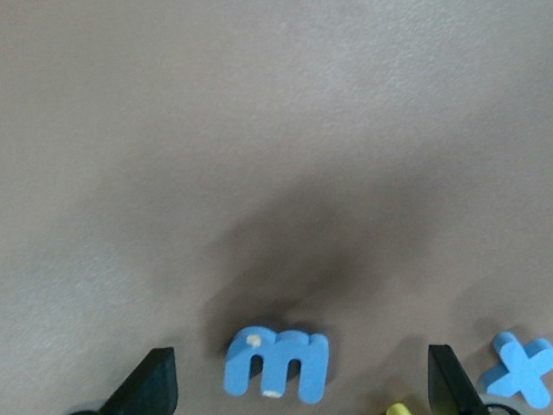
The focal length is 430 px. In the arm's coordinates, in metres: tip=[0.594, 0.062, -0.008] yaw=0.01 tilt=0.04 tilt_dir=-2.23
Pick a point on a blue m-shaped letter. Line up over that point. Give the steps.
Blue m-shaped letter: pixel (279, 348)
Where the gripper would land: (301, 354)
Offset right in the image ≈ -0.008 m
Offset up in the image ≈ 0.007 m
Image right, in the arm's axes = (cos(yaw), sin(yaw)) = (cos(0.01), sin(0.01)) = (1.000, 0.010)
Image up, in the arm's axes = (-sin(yaw), cos(yaw)) = (-0.010, 1.000)
Move = offset right * image right + offset up * image up = -0.008 * (1.000, 0.010) + 0.007 * (-0.010, 1.000) = (-0.008, 0.007) m
Target = tip + move = (0.594, 0.062) + (-0.008, 0.007) = (0.586, 0.069) m
Length of the move = sqrt((-0.008)^2 + 0.007^2) = 0.011 m
Already lined up (within 0.02 m)? 0.011 < 0.02, so yes
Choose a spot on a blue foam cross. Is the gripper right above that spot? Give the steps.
Blue foam cross: pixel (526, 363)
Where the gripper would land: (301, 354)
Offset right in the image ≈ 0.082 m
Offset up in the image ≈ -0.001 m
Image right, in the arm's axes = (cos(yaw), sin(yaw)) = (cos(0.01), sin(0.01)) = (1.000, 0.010)
Image up, in the arm's axes = (-sin(yaw), cos(yaw)) = (-0.010, 1.000)
Move = offset right * image right + offset up * image up = 0.082 * (1.000, 0.010) + (-0.001) * (-0.010, 1.000) = (0.082, 0.000) m
Target = tip + move = (0.594, 0.062) + (0.082, 0.000) = (0.676, 0.062) m
Length of the move = sqrt(0.082^2 + 0.000^2) = 0.082 m
Lined up (within 0.02 m)? 0.082 >= 0.02, so no
